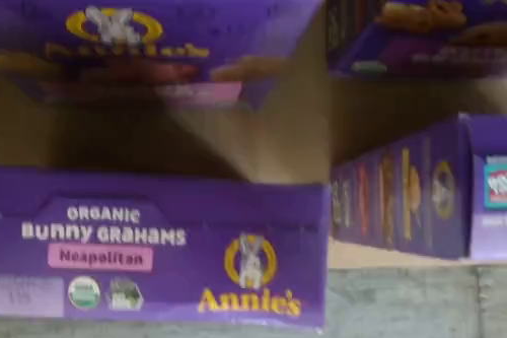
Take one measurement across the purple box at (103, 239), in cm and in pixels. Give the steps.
Real size ~ 4.3 cm
Opposite edges: (99, 317), (107, 175)
Apparent size = sqrt((107 - 99)**2 + (317 - 175)**2) = 142 px
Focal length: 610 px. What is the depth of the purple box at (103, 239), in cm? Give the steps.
Depth = focal length * real size / apparent size = 610 * 4.3 / 142 = 18.5 cm
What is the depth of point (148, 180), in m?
0.186
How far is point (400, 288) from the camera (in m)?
0.451
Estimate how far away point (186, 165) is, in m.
0.387
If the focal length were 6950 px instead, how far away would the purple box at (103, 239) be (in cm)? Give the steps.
Depth = focal length * real size / apparent size = 6950 * 4.3 / 142 = 210.5 cm
